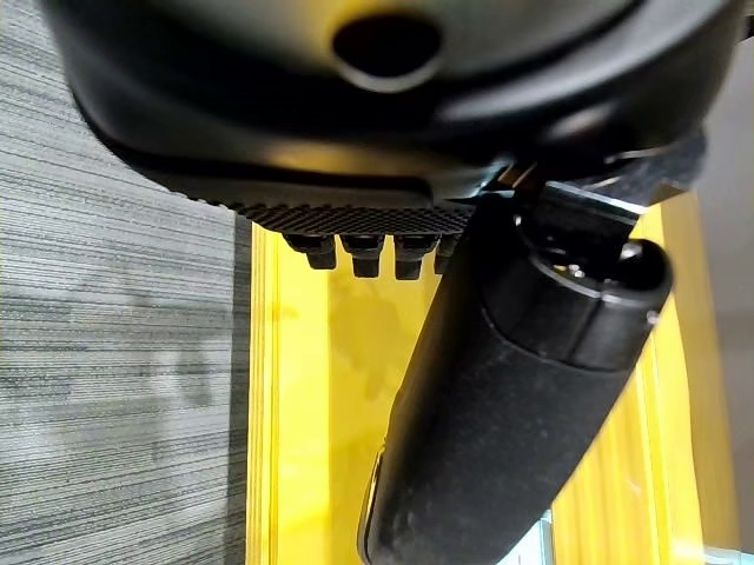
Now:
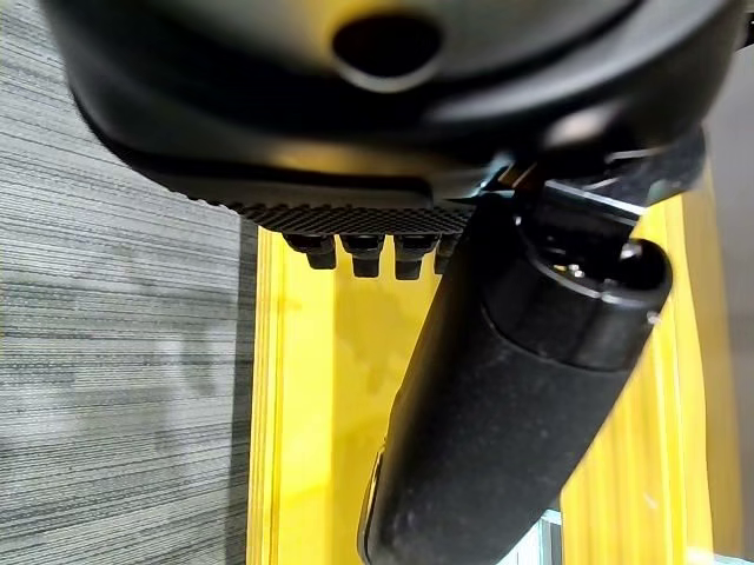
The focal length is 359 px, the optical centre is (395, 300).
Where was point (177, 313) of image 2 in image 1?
[172, 323]
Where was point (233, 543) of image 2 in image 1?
[232, 553]
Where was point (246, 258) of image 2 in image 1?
[241, 267]
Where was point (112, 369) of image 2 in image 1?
[108, 380]
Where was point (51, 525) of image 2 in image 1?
[48, 539]
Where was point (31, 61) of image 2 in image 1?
[25, 79]
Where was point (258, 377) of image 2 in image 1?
[254, 385]
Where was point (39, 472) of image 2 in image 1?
[36, 485]
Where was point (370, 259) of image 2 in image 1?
on the gripper
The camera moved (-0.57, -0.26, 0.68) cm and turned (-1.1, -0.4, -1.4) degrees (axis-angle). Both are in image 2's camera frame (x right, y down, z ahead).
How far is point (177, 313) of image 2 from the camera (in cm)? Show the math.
In image 1: (172, 323)
Lens distortion: small
Corrected for the turn = (172, 323) rotated by (1.1, 0.4, 1.4) degrees = (175, 311)
Parallax in x = 175 - 177 = -2 px, too small to triangulate
Estimated depth ≈ 55.0 cm
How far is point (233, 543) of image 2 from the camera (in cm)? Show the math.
In image 1: (232, 553)
Lens distortion: small
Corrected for the turn = (232, 553) rotated by (1.1, 0.4, 1.4) degrees = (231, 538)
Parallax in y = 538 - 543 = -5 px, too small to triangulate
Estimated depth ≈ 57.7 cm
